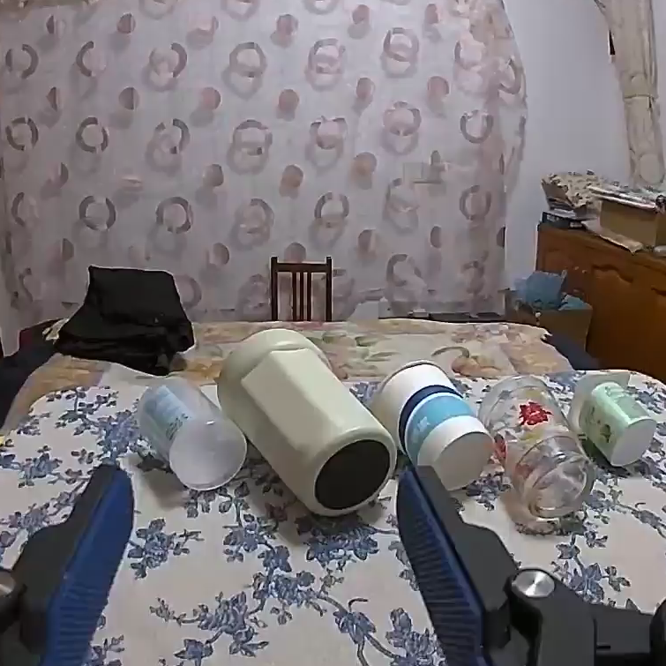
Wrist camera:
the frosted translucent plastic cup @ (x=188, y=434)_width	5.4 centimeters
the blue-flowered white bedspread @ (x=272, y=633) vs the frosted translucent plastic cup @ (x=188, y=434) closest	the blue-flowered white bedspread
